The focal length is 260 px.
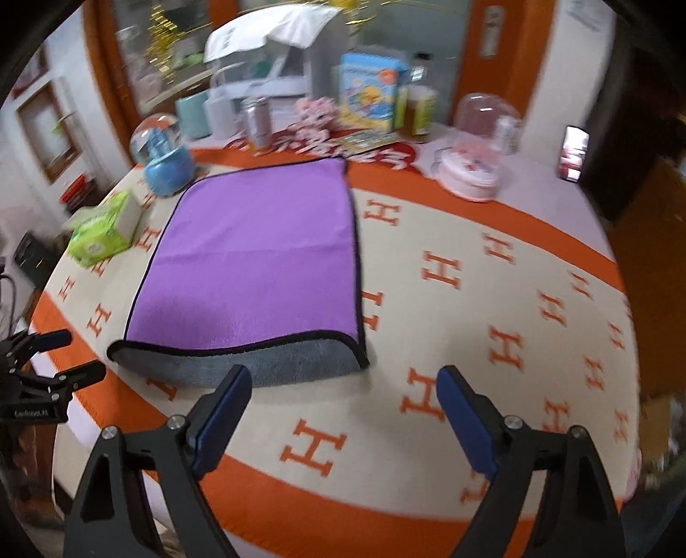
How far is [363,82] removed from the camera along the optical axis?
0.401 m

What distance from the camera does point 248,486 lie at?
181mm

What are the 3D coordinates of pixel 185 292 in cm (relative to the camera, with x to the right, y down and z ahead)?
(-19.1, -0.3, 27.4)

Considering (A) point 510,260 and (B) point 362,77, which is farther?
(B) point 362,77

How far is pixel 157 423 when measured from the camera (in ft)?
0.660

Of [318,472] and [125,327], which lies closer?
[318,472]

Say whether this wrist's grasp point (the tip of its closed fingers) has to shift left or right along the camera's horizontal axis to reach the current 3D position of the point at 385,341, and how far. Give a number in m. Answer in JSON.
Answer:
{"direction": "right", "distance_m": 0.040}

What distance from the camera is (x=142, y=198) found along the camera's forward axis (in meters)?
0.383

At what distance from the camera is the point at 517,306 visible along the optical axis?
278 millimetres

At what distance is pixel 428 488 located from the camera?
0.600ft

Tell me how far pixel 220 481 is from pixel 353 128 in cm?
63.0

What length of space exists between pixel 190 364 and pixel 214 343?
3.5cm

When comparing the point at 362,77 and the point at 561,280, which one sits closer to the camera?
the point at 561,280

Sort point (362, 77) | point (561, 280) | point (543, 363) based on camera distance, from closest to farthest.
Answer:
point (543, 363) < point (561, 280) < point (362, 77)

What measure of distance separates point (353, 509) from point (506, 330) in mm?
249

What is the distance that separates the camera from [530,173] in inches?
17.74

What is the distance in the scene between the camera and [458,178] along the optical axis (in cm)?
35.0

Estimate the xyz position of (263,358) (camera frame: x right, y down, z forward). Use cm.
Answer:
(-7.3, 5.7, 22.7)

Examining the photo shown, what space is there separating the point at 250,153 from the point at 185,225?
0.206 m

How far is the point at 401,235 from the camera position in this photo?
12.86 inches

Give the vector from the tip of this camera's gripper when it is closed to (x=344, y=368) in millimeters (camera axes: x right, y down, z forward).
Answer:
(0, 27, 95)

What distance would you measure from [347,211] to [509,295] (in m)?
0.238

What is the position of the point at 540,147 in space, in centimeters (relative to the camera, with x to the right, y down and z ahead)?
(51.7, -39.1, 46.3)

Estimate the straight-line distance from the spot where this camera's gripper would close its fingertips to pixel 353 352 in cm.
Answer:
9.6

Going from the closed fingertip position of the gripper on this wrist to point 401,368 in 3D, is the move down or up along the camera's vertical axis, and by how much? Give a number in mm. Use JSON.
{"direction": "down", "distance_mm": 35}

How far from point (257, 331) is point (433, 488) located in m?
0.231

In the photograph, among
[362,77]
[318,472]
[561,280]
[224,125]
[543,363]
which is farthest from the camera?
[224,125]
